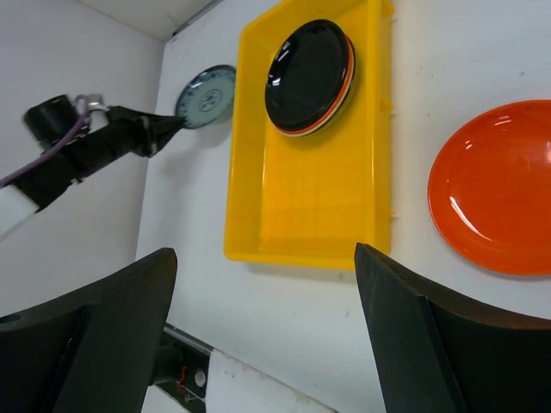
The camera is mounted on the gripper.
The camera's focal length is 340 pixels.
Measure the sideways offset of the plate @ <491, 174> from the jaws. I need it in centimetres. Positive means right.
20.3

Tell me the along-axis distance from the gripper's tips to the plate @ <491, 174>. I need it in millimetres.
142

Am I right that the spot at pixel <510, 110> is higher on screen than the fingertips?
yes

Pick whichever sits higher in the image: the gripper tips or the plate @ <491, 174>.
the plate @ <491, 174>

